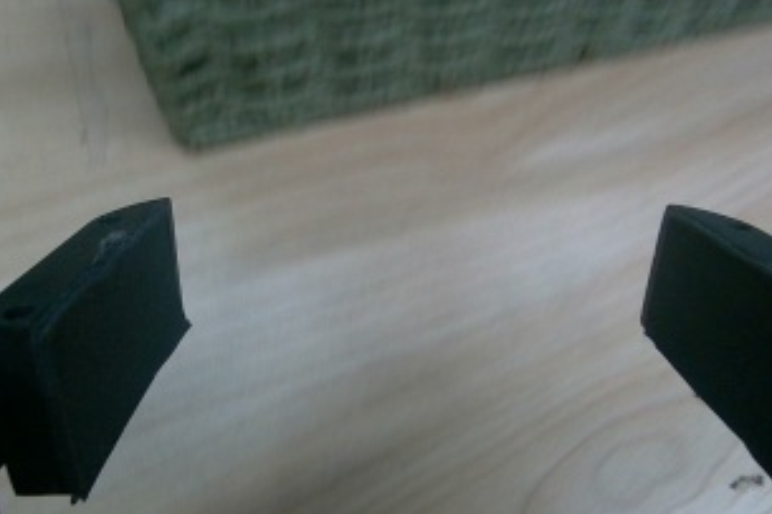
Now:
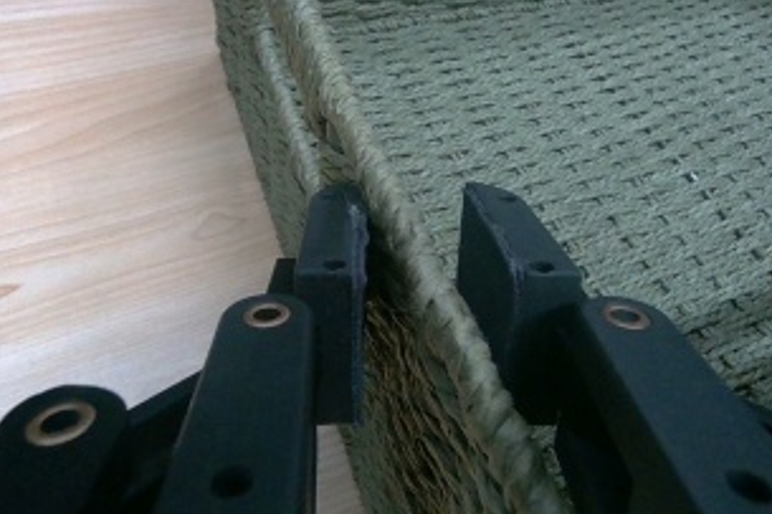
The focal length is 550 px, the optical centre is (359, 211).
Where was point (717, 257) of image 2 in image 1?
out of view
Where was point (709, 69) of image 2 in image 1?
out of view
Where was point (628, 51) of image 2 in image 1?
out of view
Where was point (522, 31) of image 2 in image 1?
out of view
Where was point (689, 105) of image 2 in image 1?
out of view
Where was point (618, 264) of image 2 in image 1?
out of view
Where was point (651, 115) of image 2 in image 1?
out of view
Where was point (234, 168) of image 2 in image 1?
out of view
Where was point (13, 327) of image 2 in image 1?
out of view
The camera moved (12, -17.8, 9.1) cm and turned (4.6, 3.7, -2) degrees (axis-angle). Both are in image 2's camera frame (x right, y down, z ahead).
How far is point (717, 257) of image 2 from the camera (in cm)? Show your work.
In image 1: out of view, so can't triangulate
Depth by eye ≈ 22.1 cm
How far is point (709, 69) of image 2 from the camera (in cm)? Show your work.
In image 1: out of view, so can't triangulate
Depth by eye ≈ 29.8 cm
